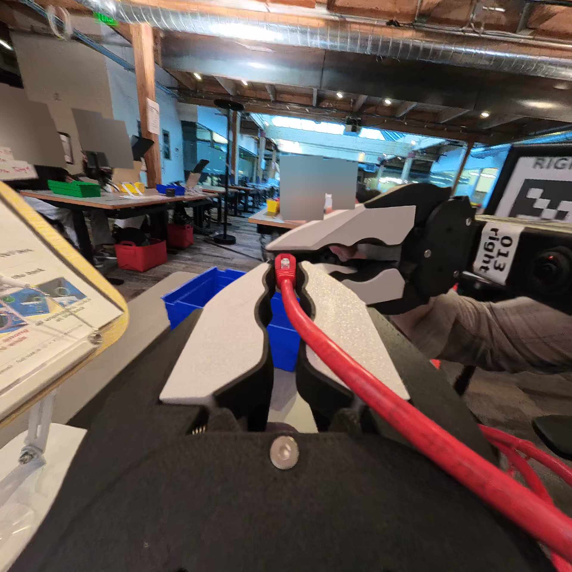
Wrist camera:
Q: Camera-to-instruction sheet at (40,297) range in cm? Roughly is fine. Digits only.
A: 23
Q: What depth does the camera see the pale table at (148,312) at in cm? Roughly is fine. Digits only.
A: 59
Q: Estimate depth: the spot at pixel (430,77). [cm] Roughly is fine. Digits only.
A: 340
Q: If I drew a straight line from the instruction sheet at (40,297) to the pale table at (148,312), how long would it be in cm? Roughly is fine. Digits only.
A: 38
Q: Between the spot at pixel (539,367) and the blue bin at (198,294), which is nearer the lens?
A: spot at pixel (539,367)
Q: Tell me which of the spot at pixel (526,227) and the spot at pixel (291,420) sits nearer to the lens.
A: spot at pixel (526,227)
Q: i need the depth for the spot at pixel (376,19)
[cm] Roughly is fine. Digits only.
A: 301
